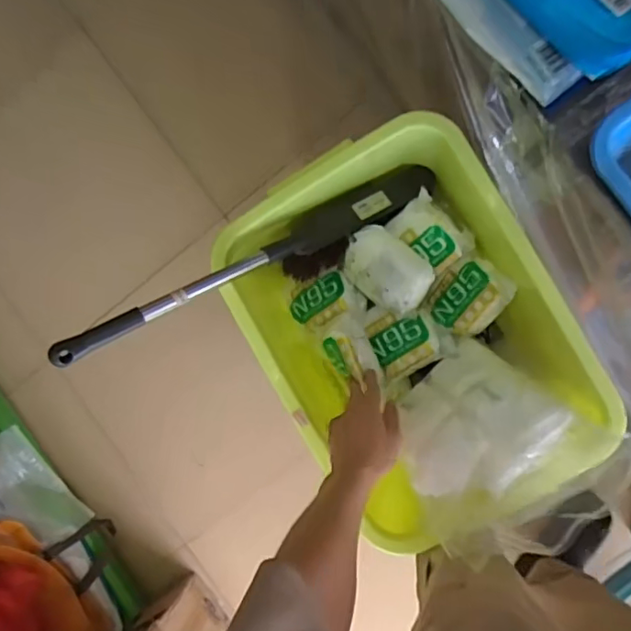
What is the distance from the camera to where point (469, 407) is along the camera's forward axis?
0.705 m

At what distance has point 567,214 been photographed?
0.614 metres

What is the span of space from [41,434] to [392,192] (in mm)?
1272

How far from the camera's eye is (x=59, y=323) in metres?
1.620

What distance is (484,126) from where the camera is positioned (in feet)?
2.081

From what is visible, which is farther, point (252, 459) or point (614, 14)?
point (252, 459)

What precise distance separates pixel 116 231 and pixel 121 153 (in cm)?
26.0

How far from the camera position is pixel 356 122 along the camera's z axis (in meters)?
1.224

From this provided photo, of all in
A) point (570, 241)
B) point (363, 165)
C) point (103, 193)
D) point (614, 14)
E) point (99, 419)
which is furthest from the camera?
point (103, 193)

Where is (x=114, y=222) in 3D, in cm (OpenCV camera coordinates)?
(-66.5, -30.7, 182.3)

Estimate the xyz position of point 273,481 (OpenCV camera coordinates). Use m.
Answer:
(-0.113, 0.452, 1.501)

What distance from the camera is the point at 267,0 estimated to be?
137.0 centimetres

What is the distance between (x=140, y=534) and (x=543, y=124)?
1410 mm

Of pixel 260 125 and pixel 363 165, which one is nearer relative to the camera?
pixel 363 165

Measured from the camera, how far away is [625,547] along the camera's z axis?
121.7 cm

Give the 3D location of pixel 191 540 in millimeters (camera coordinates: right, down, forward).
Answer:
(-334, 605, 1485)

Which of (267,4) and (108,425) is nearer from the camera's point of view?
(267,4)

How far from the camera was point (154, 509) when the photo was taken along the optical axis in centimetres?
150.6

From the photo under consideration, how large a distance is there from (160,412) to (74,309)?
42.5cm

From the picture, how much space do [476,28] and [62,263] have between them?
1549 mm

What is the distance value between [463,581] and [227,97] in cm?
127.7

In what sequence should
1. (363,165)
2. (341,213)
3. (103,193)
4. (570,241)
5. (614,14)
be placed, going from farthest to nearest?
(103,193) → (341,213) → (363,165) → (570,241) → (614,14)

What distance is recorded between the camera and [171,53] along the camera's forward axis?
1453 mm
